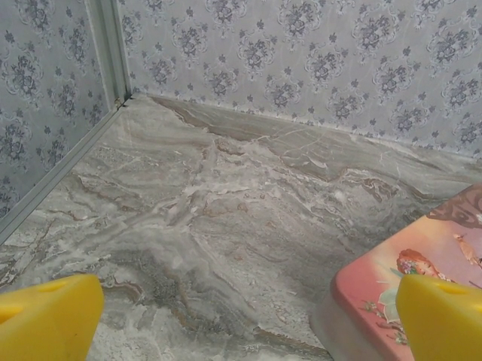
In the left-right direction, how far is the pink box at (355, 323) from the fingers?
[1] left 0.082m [2] right 0.082m
2
Does the hand have to go higher or lower in its camera image to point at the pink box?
[1] up [2] down
2
What's the approach-axis offset to the pink box from the fingertips?
[1] 0.054m [2] 0.080m [3] 0.036m [4] 0.119m
2
